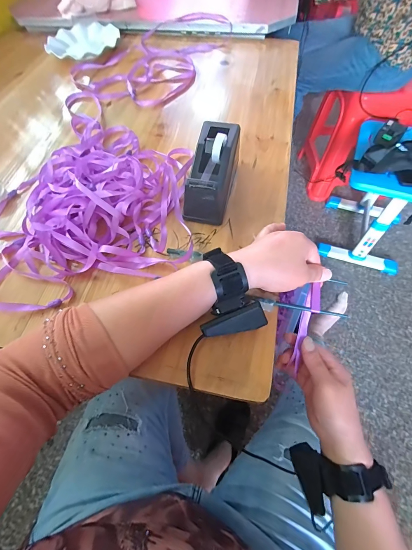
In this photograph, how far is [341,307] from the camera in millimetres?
896

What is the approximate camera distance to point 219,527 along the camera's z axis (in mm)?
358

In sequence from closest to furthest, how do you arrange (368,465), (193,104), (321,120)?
(368,465), (193,104), (321,120)

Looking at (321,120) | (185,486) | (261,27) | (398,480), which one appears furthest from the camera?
(321,120)

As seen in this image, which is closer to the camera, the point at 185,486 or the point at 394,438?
the point at 185,486

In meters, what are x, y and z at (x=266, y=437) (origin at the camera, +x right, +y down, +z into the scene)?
(0.119, 0.319, 0.535)

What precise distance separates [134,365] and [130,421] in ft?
1.00

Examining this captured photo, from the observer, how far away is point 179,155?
1.578 ft

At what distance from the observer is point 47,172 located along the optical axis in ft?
1.36

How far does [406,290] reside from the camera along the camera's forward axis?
1.11 meters

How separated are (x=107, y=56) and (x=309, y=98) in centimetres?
132.3

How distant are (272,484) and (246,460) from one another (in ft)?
0.26

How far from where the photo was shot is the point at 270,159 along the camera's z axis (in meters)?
0.47

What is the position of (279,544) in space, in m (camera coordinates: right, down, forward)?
(0.110, 0.399, 0.404)

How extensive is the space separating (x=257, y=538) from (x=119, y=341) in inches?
14.60

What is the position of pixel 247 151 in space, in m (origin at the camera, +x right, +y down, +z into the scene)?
(0.074, -0.220, 0.484)

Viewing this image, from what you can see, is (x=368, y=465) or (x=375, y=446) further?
(x=375, y=446)

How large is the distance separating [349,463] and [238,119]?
57.5 cm

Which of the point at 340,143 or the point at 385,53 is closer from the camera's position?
the point at 385,53

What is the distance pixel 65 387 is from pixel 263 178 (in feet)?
1.32

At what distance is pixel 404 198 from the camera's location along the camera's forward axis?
867 mm

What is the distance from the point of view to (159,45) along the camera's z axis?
2.309 feet

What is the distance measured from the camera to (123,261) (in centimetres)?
37.4
